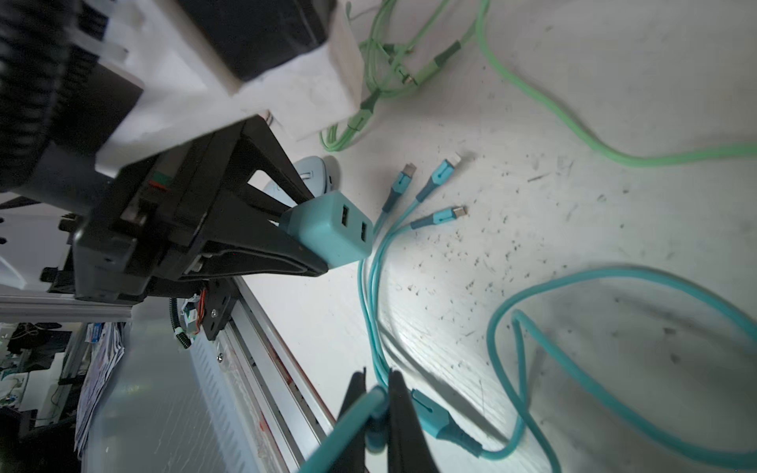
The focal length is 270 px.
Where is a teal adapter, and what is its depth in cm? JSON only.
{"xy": [327, 224], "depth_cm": 13.8}
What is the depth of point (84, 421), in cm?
58.5
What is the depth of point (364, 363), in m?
0.200
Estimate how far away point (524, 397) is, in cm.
13.6
